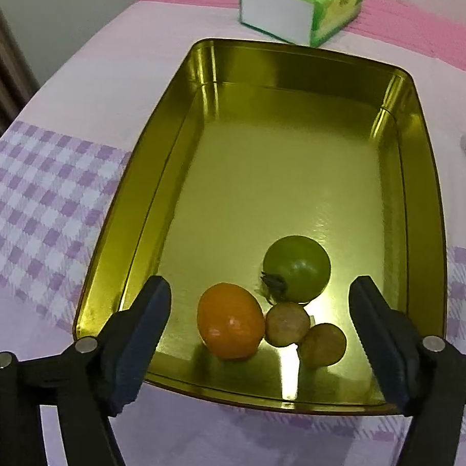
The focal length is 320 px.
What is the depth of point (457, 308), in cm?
17.2
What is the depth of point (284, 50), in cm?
22.6
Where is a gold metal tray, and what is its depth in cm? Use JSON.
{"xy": [263, 142], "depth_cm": 23.3}
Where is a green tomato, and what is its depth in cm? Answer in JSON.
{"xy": [294, 265], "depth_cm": 15.6}
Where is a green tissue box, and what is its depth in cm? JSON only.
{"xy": [301, 1], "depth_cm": 25.9}
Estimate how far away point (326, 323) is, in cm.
15.4
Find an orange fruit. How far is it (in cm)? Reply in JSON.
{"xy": [229, 314], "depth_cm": 14.3}
